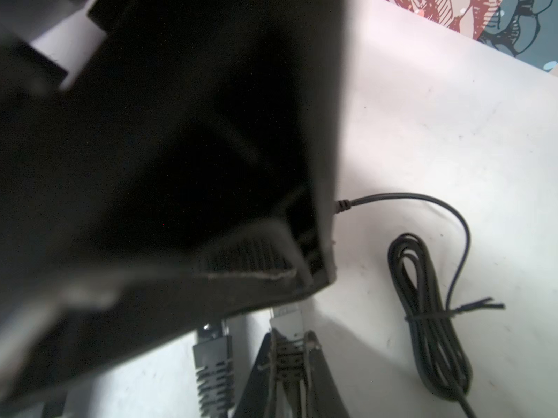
[request] am i right that the spot at pixel (481, 87) is further from camera than the spot at pixel (309, 337)
Return a boolean.
[reply] True
[request] Roughly how far is the spot at pixel (310, 374) from the spot at pixel (481, 87) in the actual scene in meters?
[reply] 0.283m.
[request] Next: the spot at pixel (417, 61) or the spot at pixel (310, 374), which is closer to the camera?
[reply] The spot at pixel (310, 374).
[request] camera distance: the spot at pixel (521, 192) less than the spot at pixel (362, 294)? Return a boolean.
[reply] False
[request] What's the depth to the spot at pixel (413, 91) in meters?
[reply] 0.206m.
[request] Measure the spot at pixel (417, 61) to the spot at pixel (309, 337), straight line. Give it in meters.
[reply] 0.271m.
